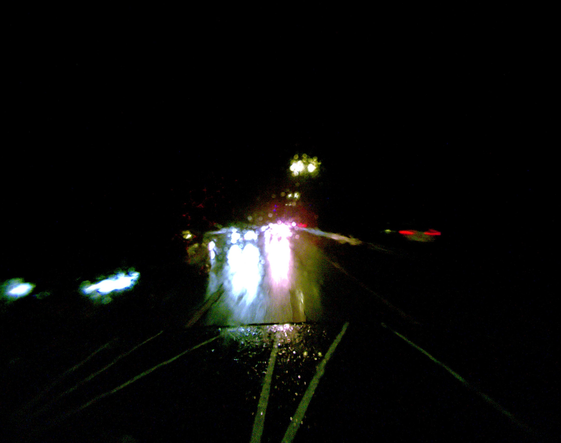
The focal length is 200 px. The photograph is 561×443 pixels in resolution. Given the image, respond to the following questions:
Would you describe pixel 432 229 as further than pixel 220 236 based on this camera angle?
No

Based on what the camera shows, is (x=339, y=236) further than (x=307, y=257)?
Yes

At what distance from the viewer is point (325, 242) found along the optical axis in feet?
48.9

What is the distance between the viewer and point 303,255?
10.0 m

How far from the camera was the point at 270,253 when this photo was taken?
11428mm

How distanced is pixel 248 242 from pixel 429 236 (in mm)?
12044

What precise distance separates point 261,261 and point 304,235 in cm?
1669

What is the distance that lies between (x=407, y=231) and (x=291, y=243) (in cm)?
830

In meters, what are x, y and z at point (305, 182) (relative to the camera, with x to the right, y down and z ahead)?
(3.78, -6.43, 30.51)

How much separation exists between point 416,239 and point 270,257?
713 cm

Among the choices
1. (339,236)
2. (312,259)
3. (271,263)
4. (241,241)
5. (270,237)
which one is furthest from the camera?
(270,237)

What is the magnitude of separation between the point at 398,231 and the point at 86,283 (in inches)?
489

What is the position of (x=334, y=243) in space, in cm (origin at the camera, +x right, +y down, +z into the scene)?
(349, 131, 1302)

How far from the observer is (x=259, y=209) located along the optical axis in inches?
3074

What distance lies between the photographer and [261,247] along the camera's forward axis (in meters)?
14.3

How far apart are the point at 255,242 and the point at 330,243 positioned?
6.85 m

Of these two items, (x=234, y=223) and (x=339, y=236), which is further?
(x=234, y=223)

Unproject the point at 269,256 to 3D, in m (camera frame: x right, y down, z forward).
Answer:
(-0.63, 1.70, 10.38)

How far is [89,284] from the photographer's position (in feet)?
9.65

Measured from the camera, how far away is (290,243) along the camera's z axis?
16.2 meters

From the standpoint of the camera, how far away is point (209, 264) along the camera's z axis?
21.4 ft

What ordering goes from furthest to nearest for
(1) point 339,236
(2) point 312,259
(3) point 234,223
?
(3) point 234,223
(1) point 339,236
(2) point 312,259

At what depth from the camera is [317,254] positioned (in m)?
10.4
